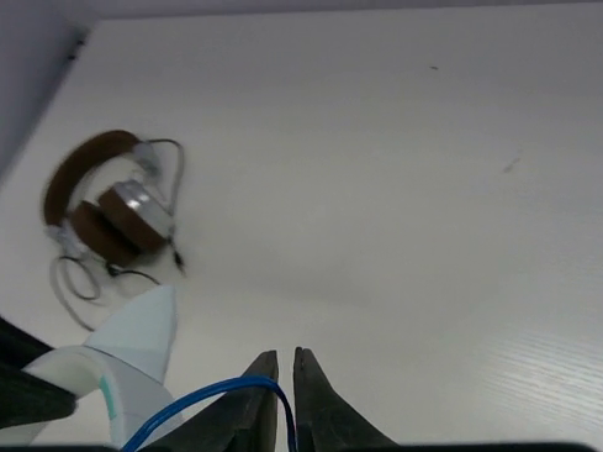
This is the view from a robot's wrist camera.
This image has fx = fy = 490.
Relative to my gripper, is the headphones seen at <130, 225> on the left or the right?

Left

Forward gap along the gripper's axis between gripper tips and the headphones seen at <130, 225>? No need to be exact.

Around 0.28 m

